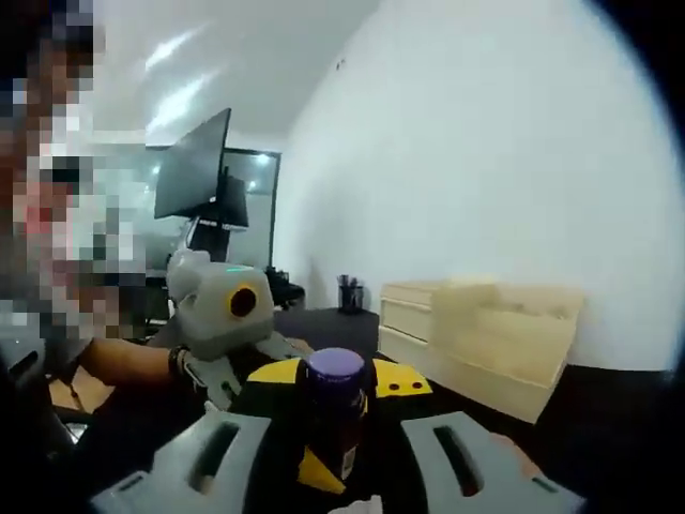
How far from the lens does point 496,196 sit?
40.6 cm

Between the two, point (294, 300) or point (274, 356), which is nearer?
point (274, 356)

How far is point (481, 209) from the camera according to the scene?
1.463 ft

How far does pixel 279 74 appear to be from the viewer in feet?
4.413

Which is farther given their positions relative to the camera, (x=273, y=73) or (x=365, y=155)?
(x=273, y=73)

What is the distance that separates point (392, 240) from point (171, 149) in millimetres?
1115

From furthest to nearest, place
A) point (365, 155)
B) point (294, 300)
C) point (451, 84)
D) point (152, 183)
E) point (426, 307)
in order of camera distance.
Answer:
1. point (152, 183)
2. point (294, 300)
3. point (365, 155)
4. point (451, 84)
5. point (426, 307)

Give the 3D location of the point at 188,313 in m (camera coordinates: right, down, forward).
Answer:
(-0.104, 0.039, 0.128)

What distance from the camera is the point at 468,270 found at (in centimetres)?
47.6

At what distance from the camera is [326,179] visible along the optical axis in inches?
49.23

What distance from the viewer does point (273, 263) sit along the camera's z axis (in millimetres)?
2518

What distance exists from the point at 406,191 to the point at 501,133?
0.364 metres

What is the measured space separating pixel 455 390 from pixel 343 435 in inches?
9.88

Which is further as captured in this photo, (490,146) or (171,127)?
(171,127)

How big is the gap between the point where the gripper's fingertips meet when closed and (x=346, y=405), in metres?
0.043

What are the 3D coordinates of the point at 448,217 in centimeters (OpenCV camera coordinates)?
(28.2, -9.9, 53.3)

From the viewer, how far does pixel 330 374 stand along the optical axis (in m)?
0.091

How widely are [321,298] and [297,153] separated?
136.9 centimetres

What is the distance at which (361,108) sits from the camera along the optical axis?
93.0 cm

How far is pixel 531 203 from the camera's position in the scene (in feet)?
1.073

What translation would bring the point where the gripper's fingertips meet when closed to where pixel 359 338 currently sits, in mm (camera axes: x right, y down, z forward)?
(35, 143, 389)

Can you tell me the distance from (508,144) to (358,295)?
68.0 cm

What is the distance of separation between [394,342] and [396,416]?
35.9 cm

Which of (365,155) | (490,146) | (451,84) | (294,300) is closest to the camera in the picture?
(490,146)

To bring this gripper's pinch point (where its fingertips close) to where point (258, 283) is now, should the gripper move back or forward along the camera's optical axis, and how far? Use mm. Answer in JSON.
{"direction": "forward", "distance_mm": 31}

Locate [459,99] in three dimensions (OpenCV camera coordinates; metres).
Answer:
(0.336, -0.440, 0.456)

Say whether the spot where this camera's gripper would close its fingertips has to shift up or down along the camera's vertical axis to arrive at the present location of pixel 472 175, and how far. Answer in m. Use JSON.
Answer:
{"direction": "up", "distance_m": 0.253}
